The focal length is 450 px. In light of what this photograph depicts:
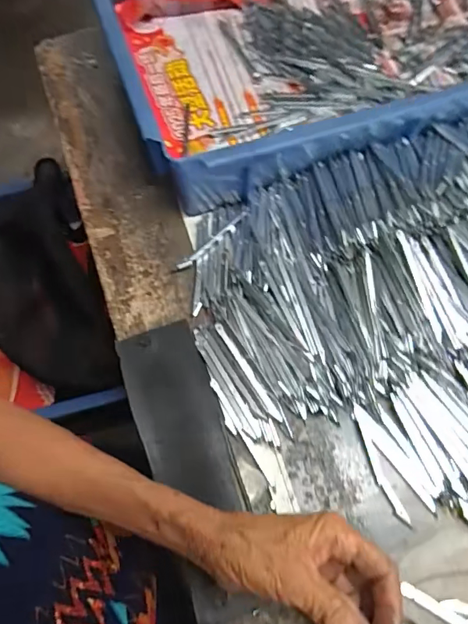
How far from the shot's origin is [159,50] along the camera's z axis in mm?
503

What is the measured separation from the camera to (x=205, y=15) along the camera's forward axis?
1.718ft

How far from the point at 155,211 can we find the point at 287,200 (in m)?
0.122

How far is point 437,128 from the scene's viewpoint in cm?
39.5

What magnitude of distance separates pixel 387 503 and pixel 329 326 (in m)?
0.139

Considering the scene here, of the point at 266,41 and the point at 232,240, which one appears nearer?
the point at 232,240

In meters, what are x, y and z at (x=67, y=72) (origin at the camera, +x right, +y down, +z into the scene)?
(-0.167, -0.237, 0.500)

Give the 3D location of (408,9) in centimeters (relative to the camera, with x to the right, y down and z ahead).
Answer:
(18.9, -31.7, 51.2)

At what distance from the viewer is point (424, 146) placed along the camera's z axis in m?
0.395

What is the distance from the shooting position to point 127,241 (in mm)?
410

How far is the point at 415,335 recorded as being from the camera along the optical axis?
322 mm

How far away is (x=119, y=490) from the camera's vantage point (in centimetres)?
27.3

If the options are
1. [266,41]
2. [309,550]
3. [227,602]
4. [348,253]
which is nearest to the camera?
[309,550]

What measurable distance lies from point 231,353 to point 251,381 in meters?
0.028

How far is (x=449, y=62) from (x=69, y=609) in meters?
0.573

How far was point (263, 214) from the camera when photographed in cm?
39.4

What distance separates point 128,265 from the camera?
0.398 meters

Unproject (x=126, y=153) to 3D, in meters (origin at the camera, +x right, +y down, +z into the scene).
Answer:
(-0.101, -0.145, 0.452)

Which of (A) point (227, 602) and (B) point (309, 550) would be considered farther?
(A) point (227, 602)

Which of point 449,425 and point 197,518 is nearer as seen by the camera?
point 197,518

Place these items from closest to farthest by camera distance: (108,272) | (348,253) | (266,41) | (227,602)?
(227,602)
(348,253)
(108,272)
(266,41)

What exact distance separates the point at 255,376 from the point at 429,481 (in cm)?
15.2

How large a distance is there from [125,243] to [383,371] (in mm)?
245
